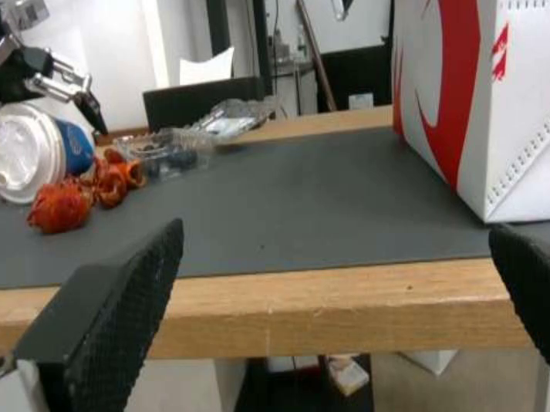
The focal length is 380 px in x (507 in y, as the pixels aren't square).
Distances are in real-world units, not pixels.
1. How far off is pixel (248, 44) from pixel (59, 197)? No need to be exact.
around 115 cm
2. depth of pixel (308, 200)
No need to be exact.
around 33 cm
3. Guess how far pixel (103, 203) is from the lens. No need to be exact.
around 42 cm
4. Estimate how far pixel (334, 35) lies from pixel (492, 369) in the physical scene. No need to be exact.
around 193 cm
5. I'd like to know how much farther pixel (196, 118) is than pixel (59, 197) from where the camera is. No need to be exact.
around 41 cm
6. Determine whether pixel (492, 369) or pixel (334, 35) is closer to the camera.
pixel (492, 369)
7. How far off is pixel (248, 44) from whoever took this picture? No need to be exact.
around 141 cm
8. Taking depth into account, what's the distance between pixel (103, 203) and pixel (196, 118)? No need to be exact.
around 38 cm
